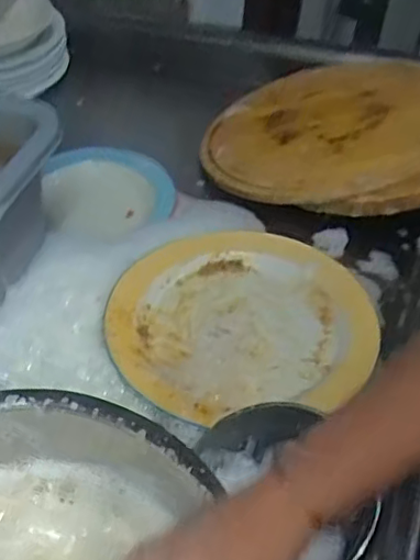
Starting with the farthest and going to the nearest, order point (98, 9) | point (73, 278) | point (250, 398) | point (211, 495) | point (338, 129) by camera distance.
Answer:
point (98, 9), point (338, 129), point (73, 278), point (250, 398), point (211, 495)

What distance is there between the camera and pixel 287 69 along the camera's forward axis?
1037 millimetres

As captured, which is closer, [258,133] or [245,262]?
[245,262]

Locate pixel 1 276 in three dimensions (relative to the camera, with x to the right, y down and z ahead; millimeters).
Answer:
(-204, -4, 620)

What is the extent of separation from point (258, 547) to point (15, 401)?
0.740ft

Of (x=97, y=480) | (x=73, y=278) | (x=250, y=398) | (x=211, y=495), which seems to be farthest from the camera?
(x=73, y=278)

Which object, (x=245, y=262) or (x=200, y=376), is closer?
(x=200, y=376)

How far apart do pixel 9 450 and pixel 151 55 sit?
0.746 m

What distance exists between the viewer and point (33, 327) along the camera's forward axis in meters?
0.621

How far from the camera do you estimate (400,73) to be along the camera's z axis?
915 mm

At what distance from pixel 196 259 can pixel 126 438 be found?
0.877 feet

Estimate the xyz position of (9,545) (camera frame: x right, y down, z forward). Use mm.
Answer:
(-151, 201, 454)

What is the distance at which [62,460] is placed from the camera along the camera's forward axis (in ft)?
1.663

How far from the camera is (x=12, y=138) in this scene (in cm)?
66.1

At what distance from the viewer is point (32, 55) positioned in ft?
3.250

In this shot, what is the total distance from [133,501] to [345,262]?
14.42 inches

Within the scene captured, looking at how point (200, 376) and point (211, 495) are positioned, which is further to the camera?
point (200, 376)

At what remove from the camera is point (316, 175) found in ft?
2.567

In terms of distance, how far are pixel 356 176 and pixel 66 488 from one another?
464 millimetres

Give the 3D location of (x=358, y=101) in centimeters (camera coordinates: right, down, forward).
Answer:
(17.8, -21.4, 88.1)

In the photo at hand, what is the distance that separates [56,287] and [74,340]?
7.9cm

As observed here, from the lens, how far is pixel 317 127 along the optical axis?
0.857 metres

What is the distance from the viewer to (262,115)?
914 mm
